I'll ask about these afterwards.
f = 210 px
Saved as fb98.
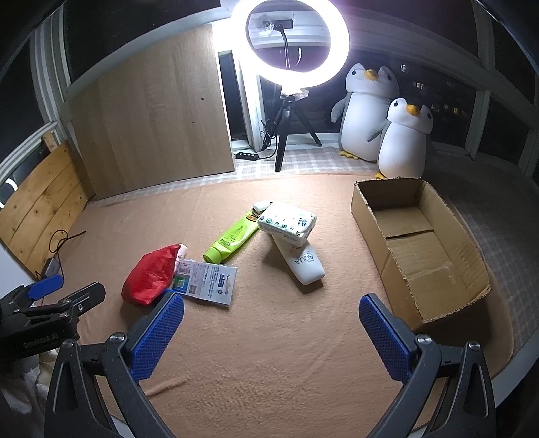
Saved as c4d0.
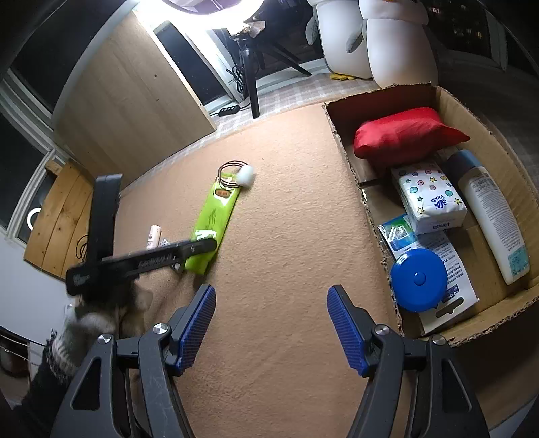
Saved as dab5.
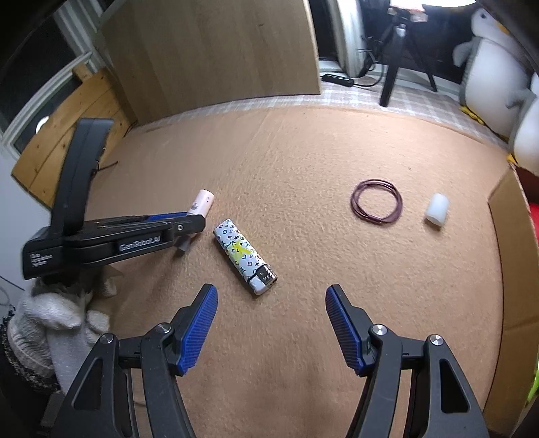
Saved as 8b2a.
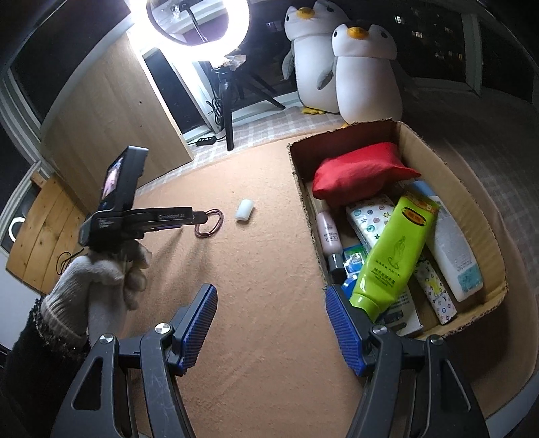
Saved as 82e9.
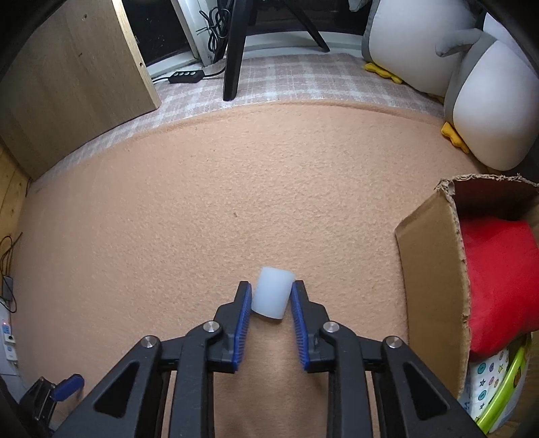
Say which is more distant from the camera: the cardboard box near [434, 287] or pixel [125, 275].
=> pixel [125, 275]
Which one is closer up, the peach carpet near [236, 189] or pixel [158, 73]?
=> peach carpet near [236, 189]
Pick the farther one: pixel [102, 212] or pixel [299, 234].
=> pixel [102, 212]
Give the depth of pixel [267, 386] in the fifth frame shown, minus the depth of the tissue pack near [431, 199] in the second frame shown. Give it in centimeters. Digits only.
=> -2.4
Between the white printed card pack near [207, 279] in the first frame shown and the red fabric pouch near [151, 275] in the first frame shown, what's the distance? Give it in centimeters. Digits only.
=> 8.4
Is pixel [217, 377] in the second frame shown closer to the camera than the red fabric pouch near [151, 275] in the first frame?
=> Yes.
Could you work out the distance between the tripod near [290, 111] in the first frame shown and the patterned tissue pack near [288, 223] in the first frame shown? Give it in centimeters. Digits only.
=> 31.9
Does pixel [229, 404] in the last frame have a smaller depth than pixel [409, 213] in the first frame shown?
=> Yes.
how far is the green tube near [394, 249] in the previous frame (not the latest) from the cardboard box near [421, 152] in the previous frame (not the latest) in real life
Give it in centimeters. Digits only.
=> 14.6
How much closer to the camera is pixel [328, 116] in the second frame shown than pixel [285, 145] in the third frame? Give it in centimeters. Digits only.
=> 6.4
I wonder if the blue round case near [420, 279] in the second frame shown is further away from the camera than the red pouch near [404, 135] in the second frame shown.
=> No.
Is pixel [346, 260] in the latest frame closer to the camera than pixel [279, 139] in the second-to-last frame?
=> Yes.
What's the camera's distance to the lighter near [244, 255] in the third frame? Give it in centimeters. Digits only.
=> 18.1
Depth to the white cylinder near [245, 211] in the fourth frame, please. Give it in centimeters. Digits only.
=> 29.1
